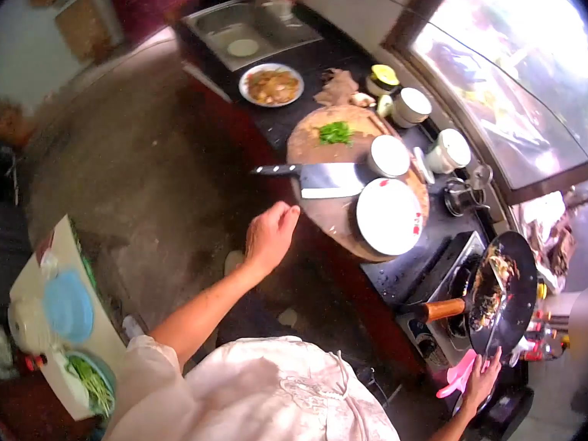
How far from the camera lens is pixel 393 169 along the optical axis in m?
0.505

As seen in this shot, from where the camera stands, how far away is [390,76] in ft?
2.014

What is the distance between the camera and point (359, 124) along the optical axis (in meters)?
0.569

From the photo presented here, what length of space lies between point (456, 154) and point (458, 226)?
0.800 ft

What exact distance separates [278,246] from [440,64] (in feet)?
2.966

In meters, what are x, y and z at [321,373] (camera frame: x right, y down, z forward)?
(0.046, 0.250, 0.323)

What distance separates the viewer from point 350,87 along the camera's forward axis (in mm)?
648

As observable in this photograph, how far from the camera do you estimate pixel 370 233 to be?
1.641 feet

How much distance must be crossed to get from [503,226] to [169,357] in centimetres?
95.5

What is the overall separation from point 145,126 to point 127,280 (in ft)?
3.156

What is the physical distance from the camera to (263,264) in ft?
1.147

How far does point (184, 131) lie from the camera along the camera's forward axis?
47.10 inches

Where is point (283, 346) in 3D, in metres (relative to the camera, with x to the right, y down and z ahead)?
(-0.017, 0.215, 0.359)

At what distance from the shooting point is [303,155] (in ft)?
1.771

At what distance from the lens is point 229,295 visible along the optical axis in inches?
12.96

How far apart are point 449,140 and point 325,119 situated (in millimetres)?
377

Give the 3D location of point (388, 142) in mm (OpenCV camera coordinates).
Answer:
(225, -186, 507)
